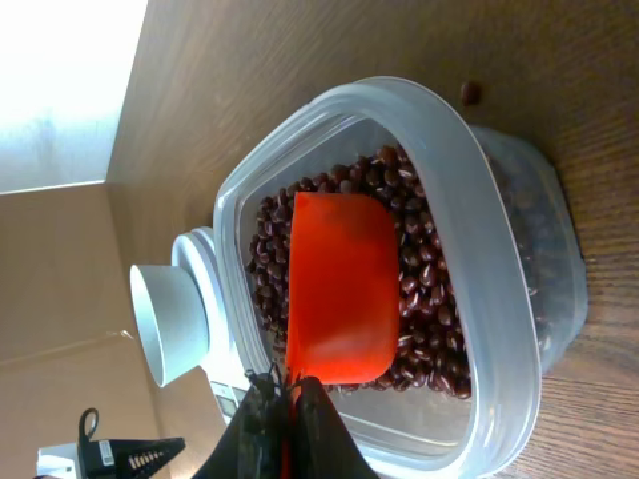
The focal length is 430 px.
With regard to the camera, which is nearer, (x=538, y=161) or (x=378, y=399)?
(x=538, y=161)

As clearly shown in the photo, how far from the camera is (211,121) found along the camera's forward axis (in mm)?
413

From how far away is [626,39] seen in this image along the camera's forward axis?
0.419ft

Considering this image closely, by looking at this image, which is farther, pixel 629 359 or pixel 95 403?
pixel 95 403

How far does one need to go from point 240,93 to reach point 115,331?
98.1 cm

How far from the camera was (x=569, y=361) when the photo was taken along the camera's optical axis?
6.24 inches

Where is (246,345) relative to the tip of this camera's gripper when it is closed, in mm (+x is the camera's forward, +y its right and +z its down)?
(127, -32, 20)

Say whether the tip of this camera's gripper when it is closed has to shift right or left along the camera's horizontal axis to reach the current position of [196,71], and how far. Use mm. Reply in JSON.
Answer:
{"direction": "left", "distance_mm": 117}

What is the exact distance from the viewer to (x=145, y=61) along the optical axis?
1.907 feet

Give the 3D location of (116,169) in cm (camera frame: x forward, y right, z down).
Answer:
(96.4, -46.7, -16.1)

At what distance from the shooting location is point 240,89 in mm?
346

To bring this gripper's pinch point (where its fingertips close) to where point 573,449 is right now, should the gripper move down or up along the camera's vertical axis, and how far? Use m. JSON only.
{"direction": "down", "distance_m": 0.043}

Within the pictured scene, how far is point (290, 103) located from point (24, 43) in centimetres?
46.4

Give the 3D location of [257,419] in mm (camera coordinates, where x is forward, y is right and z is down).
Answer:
(71, -10, 30)

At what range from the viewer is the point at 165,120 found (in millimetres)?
546

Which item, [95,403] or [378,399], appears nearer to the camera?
[378,399]

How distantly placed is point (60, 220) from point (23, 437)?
0.533 meters

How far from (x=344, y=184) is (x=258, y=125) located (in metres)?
0.180

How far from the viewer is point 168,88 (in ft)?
1.672

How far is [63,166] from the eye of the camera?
96.9 centimetres

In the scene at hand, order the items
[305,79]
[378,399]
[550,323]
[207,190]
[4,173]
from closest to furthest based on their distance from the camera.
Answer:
[550,323], [378,399], [305,79], [207,190], [4,173]

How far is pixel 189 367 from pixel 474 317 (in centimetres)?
35.7

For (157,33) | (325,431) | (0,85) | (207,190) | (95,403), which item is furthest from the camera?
(95,403)

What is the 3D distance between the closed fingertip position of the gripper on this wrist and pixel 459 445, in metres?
0.047

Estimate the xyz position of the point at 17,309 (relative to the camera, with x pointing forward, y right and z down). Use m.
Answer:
(1.012, -0.740, 0.172)

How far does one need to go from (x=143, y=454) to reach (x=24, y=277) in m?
0.811

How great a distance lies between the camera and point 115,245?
1.150m
